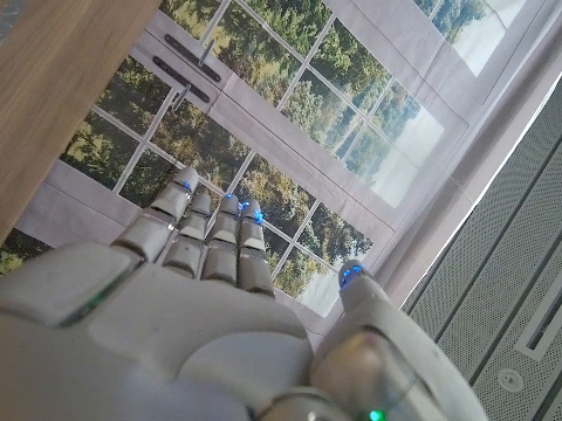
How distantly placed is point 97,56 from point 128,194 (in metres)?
0.228

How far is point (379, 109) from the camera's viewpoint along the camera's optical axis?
0.662m

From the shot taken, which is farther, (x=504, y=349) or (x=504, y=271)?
(x=504, y=271)

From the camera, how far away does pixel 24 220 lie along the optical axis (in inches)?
18.46

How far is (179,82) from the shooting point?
0.523 meters

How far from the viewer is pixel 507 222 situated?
1346 millimetres

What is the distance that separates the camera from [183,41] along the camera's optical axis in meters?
0.516

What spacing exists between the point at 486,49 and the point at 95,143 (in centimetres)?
95.0

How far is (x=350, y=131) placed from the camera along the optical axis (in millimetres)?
649

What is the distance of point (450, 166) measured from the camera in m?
0.743

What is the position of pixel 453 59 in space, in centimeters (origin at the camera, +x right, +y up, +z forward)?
(42.9, 35.0, 70.0)

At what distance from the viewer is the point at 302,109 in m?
0.608

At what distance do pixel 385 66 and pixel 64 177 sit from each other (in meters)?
0.731

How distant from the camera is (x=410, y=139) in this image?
0.697m

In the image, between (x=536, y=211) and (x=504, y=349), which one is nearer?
(x=504, y=349)

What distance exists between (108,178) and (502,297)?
1519mm

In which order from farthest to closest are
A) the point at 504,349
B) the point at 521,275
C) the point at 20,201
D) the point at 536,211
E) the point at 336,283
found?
the point at 536,211 > the point at 521,275 > the point at 504,349 > the point at 336,283 > the point at 20,201

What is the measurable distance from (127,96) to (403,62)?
2.054 ft

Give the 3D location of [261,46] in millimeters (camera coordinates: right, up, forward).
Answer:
(-43, 321, 563)

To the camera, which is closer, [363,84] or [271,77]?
[271,77]

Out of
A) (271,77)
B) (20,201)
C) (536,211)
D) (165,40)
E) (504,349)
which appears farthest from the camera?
(536,211)

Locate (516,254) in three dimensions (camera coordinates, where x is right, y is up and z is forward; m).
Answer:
(1.049, -0.184, 1.243)

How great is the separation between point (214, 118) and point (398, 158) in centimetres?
46.6
